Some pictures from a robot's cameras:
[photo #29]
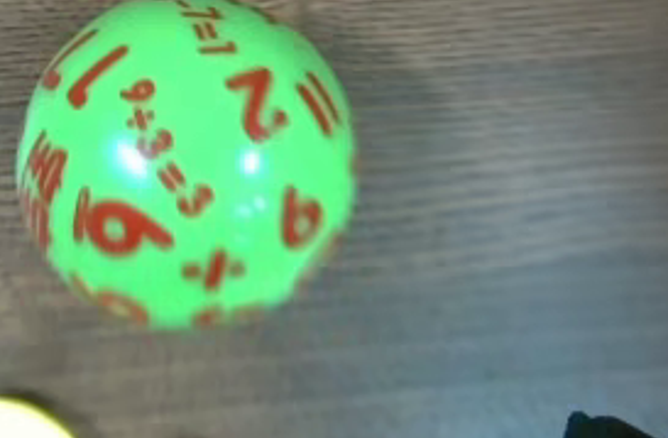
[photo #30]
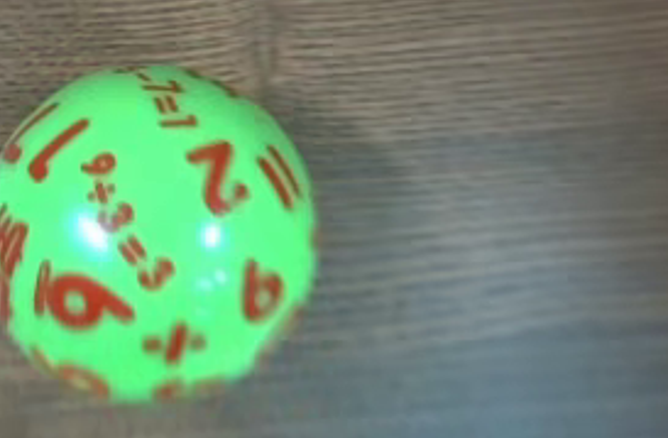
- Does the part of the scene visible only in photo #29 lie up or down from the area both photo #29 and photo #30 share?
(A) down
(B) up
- (A)
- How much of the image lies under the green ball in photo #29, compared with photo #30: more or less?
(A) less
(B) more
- (B)
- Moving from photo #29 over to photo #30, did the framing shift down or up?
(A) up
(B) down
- (A)
